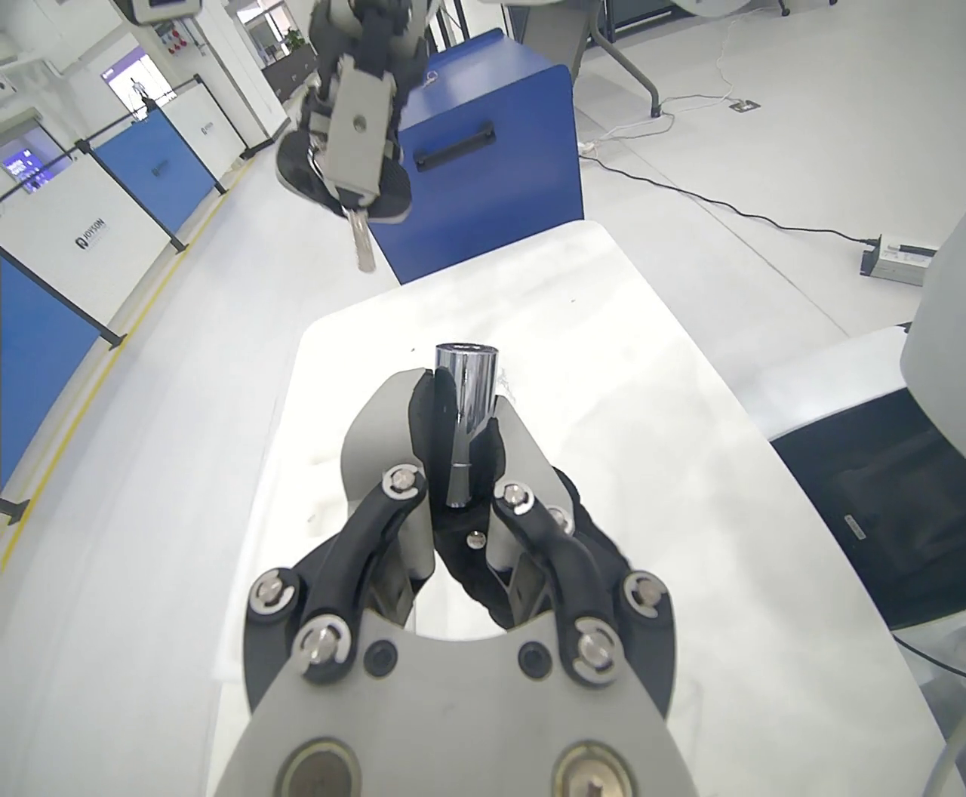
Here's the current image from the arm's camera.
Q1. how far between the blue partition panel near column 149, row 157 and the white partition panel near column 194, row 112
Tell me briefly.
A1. 135.3cm

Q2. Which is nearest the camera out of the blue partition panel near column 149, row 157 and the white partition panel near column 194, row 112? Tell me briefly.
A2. Closer: the blue partition panel

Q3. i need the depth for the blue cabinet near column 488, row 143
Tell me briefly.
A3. Estimated at 57.0cm.

